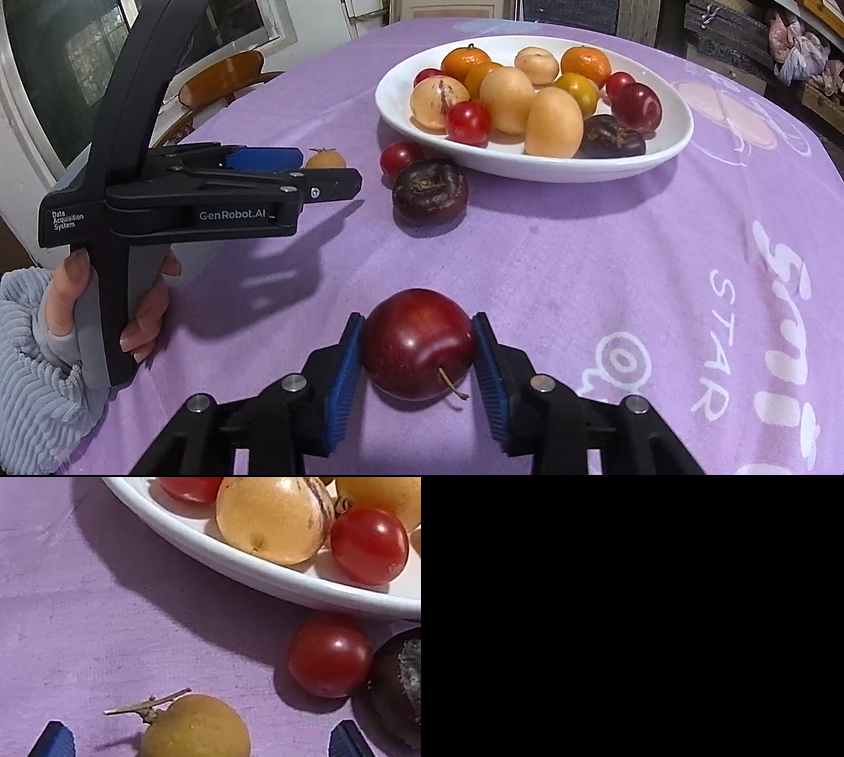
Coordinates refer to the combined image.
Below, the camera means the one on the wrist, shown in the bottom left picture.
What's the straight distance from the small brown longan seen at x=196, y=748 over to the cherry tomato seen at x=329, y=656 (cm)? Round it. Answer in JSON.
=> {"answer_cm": 5}
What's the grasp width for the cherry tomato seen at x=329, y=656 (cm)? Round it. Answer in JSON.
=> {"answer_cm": 3}
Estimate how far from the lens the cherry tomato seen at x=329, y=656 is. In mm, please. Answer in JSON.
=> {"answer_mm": 137}
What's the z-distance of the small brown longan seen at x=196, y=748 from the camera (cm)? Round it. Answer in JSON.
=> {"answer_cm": 11}
